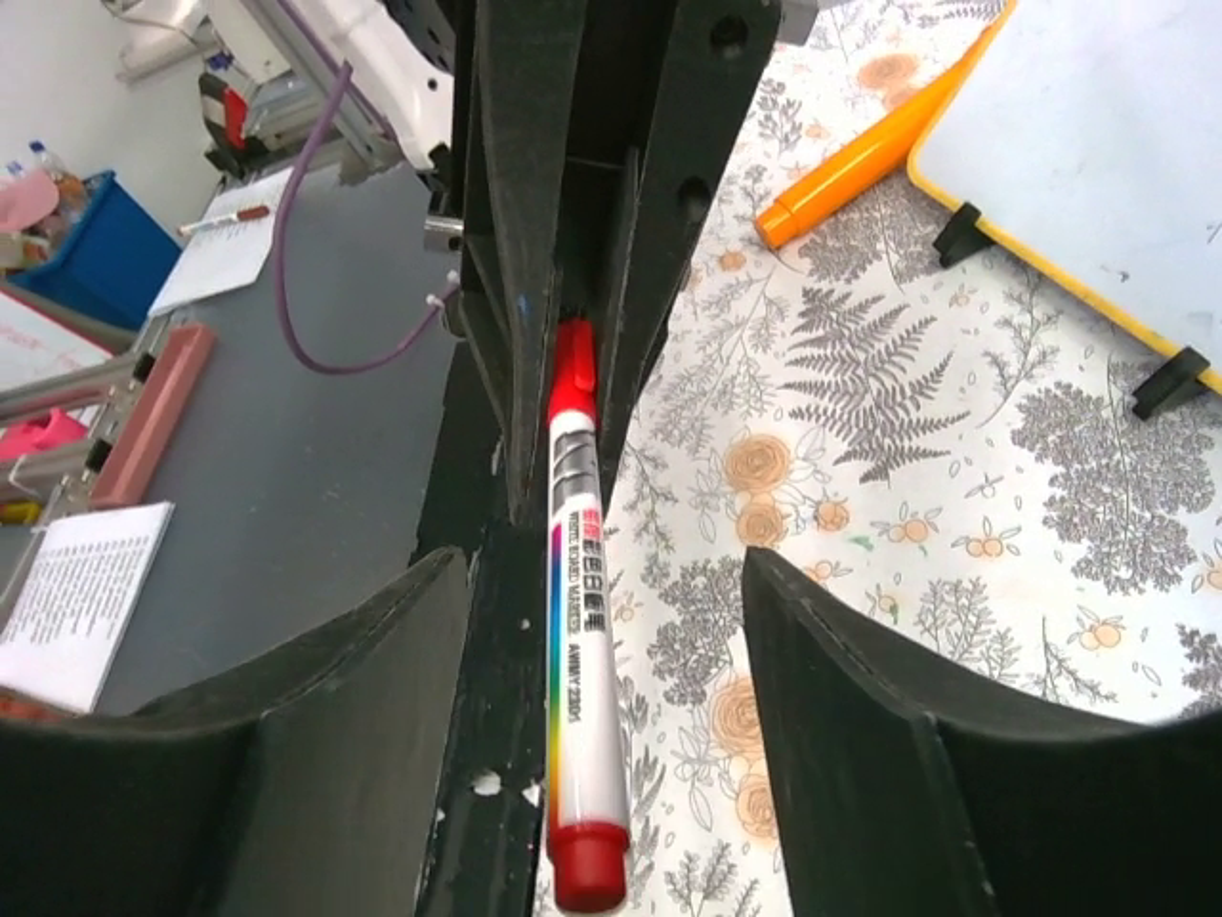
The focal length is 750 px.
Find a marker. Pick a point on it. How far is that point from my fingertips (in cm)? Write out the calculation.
Where the fingertips would meet: at (604, 563), depth ≈ 14.9 cm
Marker: at (881, 151), depth ≈ 50.3 cm
Ahead = object depth - fingertip depth = 50.3 - 14.9 = 35.4 cm
Right of the fingertips ≈ 18.3 cm
Down from the fingertips ≈ -23.2 cm
Distance = √(ahead² + right² + down²) = √(35.4² + 18.3² + (-23.2)²) = 46.1 cm
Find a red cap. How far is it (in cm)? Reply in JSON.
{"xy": [587, 851], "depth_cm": 8.8}
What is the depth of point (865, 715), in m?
0.08
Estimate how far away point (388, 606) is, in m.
0.11
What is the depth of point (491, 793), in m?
0.40
